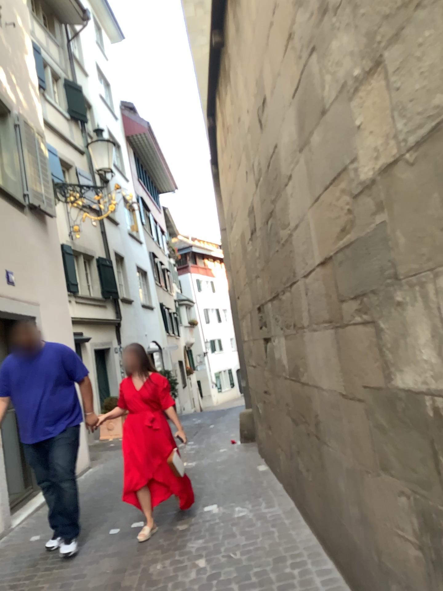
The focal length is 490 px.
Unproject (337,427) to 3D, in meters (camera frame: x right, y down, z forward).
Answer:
(0.56, 0.66, 2.34)

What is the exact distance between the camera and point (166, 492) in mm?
4117

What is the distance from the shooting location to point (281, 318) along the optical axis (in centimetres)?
342

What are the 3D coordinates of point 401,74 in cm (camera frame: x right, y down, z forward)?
(51, -61, 137)

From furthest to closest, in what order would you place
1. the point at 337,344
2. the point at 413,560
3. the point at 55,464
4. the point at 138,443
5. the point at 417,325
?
the point at 138,443, the point at 55,464, the point at 337,344, the point at 413,560, the point at 417,325

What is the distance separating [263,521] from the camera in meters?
3.56

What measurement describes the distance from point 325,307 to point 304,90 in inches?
38.9

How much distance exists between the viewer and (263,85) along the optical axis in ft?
10.2

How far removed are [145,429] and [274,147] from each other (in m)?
2.54

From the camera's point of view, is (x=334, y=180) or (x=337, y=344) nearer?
(x=334, y=180)

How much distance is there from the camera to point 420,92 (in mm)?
1296

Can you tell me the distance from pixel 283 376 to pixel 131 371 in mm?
1397

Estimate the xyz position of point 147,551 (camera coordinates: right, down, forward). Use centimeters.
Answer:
(-52, 186, 345)

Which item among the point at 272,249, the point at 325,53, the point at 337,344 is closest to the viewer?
the point at 325,53

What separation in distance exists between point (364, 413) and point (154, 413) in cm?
255

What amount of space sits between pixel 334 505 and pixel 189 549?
1366mm

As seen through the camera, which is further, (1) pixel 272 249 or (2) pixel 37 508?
(2) pixel 37 508

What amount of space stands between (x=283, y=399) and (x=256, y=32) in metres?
2.58

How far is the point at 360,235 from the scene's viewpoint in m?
1.76

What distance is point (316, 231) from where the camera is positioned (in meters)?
2.28

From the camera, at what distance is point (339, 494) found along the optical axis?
93.9 inches

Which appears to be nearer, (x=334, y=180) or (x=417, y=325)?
(x=417, y=325)

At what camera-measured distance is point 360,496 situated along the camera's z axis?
2074 mm
